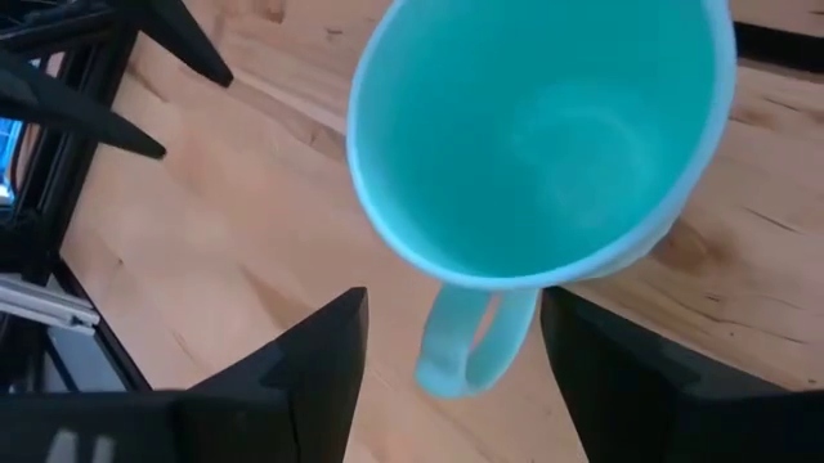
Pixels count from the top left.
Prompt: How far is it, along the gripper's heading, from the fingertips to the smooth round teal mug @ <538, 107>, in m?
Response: 0.065 metres

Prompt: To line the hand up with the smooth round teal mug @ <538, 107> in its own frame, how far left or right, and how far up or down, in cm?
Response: right by 3.3 centimetres; up by 4.5 centimetres

